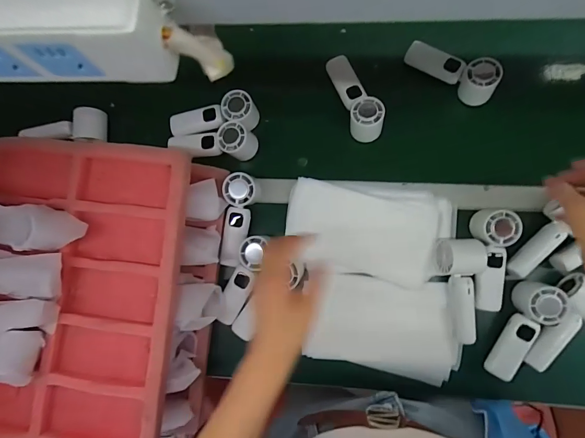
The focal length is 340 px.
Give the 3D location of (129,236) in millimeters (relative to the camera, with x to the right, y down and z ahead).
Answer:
(-263, 28, 556)

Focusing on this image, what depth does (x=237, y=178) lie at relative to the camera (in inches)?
22.14

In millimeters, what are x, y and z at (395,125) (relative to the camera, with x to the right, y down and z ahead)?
(177, -161, 593)

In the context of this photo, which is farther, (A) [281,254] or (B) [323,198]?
(B) [323,198]

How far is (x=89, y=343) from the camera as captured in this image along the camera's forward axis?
19.51 inches

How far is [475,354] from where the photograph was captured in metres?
0.54

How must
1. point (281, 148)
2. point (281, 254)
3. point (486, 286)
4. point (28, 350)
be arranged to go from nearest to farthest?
point (281, 254)
point (28, 350)
point (486, 286)
point (281, 148)

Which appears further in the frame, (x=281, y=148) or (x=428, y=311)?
(x=281, y=148)

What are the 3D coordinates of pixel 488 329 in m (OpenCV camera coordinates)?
(0.304, 0.173, 0.536)

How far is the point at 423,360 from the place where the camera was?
55.0 cm

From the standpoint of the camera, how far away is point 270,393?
0.35 m

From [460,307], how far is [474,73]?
0.37 meters

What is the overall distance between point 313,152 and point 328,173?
4.6cm

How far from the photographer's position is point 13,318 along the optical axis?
46.4 centimetres

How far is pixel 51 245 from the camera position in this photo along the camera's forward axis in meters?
0.50

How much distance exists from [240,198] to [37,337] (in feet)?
1.14

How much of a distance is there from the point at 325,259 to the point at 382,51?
38.3 cm

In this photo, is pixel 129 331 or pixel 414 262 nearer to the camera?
pixel 129 331

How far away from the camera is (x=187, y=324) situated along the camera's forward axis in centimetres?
51.3

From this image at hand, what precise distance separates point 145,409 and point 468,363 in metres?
0.48

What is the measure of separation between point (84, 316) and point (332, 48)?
58.5 centimetres

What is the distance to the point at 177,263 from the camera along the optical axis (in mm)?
497

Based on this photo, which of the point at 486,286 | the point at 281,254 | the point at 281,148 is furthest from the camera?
the point at 281,148
